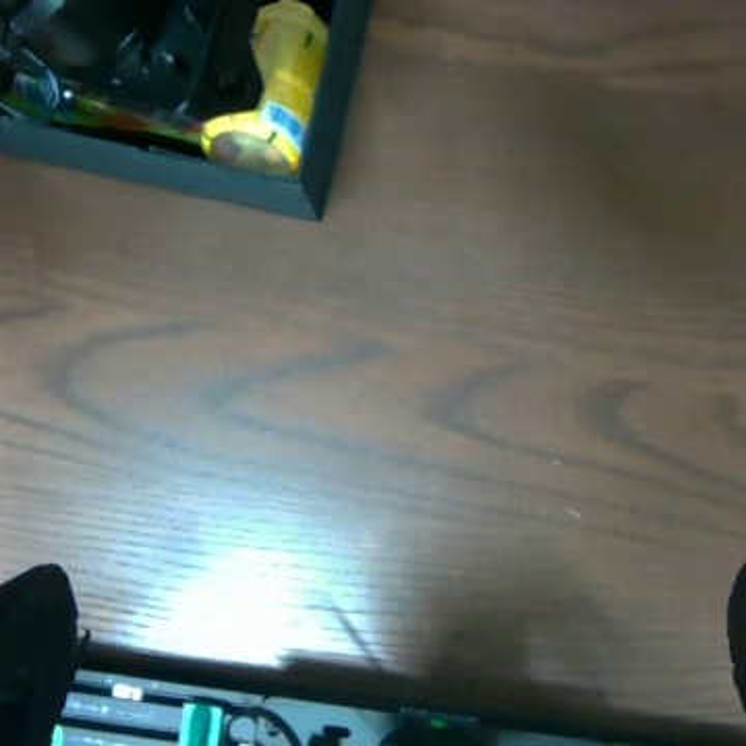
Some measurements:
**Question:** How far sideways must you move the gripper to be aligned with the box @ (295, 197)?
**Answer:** Left 5.6cm.

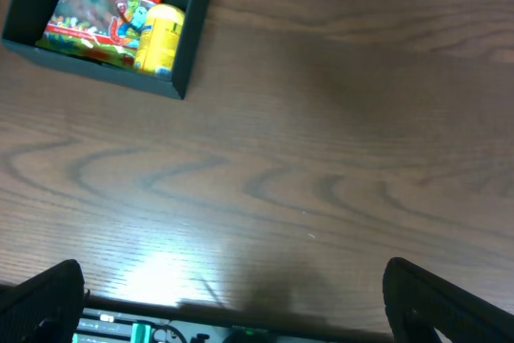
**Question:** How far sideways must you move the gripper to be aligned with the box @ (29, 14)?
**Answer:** Left 24.8cm.

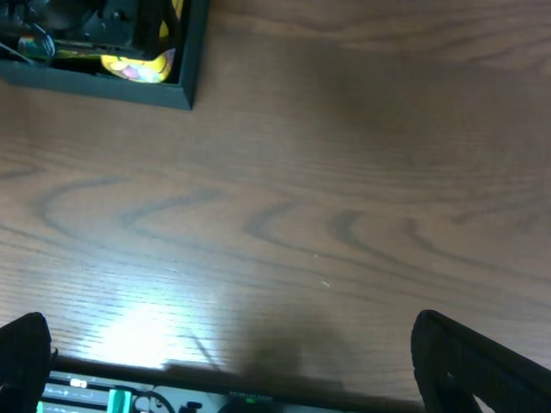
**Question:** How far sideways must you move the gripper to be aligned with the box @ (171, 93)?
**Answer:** Left 5.5cm.

